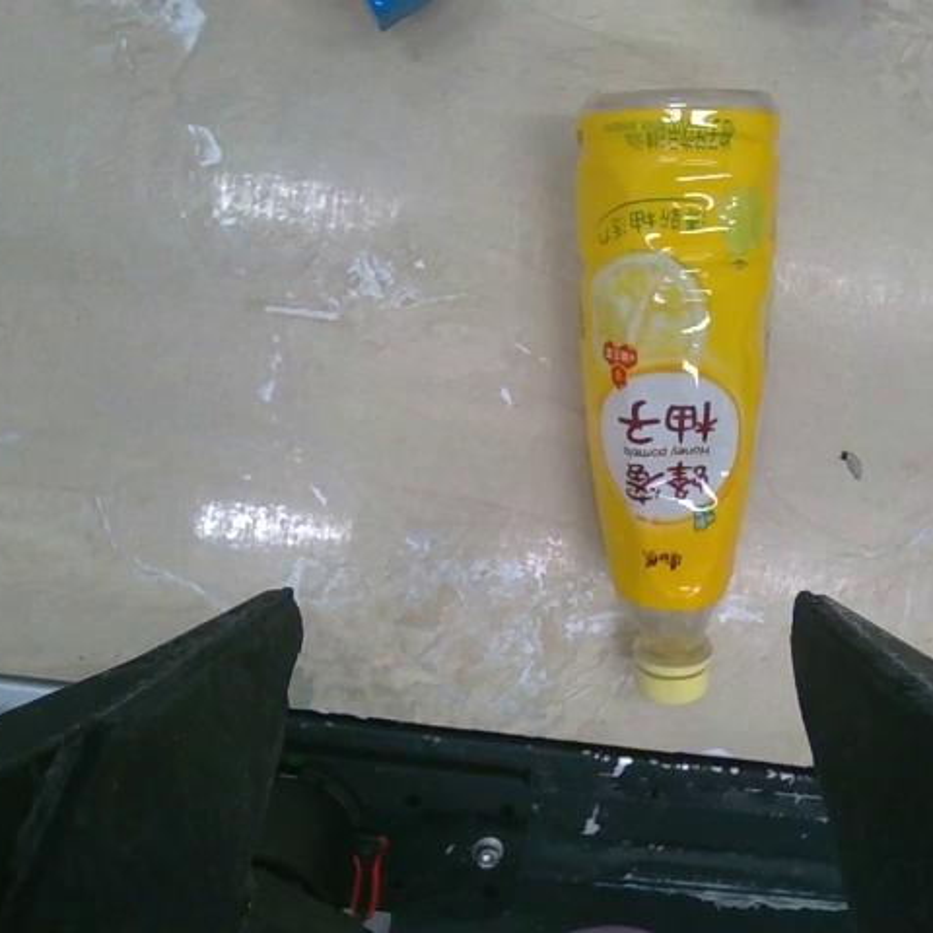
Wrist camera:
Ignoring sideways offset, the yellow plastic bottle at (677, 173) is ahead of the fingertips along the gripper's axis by 0.15 m.
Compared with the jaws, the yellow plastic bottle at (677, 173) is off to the right.
